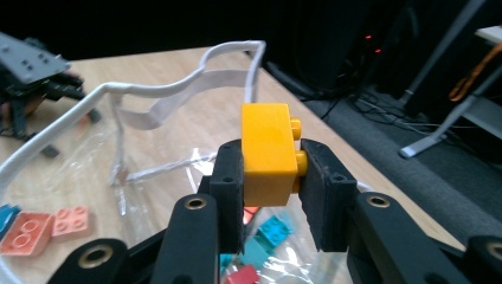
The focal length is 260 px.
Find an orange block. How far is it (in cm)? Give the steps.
Location: (26, 238)
Edges: (26, 212), (26, 255)
Size in pixels = 255 - 212 = 43 px
True size ≈ 4.6 cm
Depth = focal length × true size / size in pixels = 260 × 4.6 / 43 = 27.8 cm
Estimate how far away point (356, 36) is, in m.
1.55
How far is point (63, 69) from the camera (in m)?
0.34
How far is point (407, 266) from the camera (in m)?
0.05
